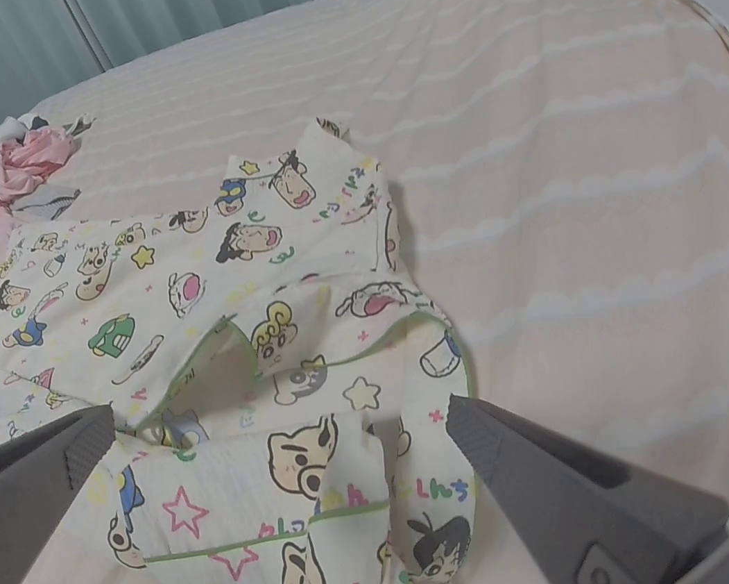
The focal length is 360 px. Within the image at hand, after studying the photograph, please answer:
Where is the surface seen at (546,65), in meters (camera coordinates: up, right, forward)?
(0.196, 0.180, 0.286)

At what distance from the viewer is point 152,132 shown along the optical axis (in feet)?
1.687

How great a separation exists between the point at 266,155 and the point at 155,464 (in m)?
0.345

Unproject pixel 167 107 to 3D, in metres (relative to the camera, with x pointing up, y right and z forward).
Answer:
(0.363, -0.381, 0.578)

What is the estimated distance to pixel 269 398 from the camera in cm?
23.5

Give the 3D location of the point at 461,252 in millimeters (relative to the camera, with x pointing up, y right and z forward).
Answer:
(27, 71, 265)

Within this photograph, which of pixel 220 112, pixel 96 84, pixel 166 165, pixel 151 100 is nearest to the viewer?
pixel 166 165

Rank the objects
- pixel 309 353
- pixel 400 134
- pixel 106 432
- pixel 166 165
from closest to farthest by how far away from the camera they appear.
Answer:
pixel 106 432, pixel 309 353, pixel 400 134, pixel 166 165

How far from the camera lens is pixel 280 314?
0.712ft

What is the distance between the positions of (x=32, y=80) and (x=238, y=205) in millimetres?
1962

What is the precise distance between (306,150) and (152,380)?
23.0 cm

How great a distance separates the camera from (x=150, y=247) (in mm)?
330

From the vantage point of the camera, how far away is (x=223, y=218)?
333 millimetres

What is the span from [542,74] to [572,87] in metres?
0.034

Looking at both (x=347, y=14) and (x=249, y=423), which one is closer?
(x=249, y=423)

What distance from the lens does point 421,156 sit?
0.329 metres

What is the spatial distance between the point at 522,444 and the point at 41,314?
0.408m

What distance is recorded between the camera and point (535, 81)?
0.288 metres

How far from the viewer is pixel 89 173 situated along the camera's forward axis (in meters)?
0.479

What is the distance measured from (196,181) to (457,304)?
338 mm

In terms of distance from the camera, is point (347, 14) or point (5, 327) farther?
point (347, 14)

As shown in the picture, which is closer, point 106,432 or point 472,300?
point 106,432

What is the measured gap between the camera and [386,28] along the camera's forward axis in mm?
528
